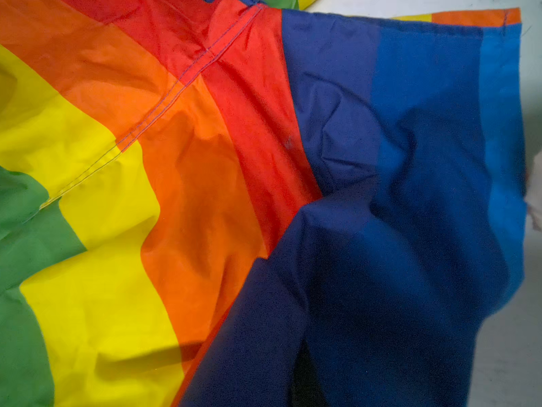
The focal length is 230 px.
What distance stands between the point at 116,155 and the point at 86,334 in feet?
0.373

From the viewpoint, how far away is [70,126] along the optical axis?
18.8 cm

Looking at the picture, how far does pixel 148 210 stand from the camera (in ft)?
0.556

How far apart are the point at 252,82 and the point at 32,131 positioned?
171mm

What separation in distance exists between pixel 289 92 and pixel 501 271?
18.1 cm

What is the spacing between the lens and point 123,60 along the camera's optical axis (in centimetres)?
20.0

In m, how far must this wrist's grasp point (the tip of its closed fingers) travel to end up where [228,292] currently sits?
0.060

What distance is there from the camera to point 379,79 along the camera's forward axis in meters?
0.171

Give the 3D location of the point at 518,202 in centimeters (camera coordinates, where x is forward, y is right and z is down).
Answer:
(13.5, 15.9, 0.0)

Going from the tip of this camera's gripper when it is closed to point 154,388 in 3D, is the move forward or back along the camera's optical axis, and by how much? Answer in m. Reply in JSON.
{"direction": "forward", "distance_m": 0.046}

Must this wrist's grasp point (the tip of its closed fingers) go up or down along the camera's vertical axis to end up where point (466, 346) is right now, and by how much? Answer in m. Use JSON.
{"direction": "down", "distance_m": 0.029}

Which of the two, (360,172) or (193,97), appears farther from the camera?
(193,97)

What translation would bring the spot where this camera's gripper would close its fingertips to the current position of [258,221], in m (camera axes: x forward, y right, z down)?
(0.065, -0.014, -0.037)

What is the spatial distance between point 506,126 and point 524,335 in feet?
0.414

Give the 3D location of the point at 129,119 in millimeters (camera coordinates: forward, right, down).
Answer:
(187, -110, -62)

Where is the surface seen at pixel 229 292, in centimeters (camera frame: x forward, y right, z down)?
(14.5, -2.5, 5.2)

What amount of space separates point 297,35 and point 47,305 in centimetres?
25.3

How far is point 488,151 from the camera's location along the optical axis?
145 mm

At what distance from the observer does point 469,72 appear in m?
0.160

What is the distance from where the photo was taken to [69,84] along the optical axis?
0.195 metres

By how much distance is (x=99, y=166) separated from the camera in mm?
181

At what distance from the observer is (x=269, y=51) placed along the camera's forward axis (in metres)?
0.185

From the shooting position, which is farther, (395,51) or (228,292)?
(395,51)

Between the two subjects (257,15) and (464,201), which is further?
(257,15)

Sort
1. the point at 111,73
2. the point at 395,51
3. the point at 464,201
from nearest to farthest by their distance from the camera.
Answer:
the point at 464,201
the point at 395,51
the point at 111,73

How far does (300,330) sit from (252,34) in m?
0.206

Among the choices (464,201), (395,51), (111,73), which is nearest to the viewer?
(464,201)
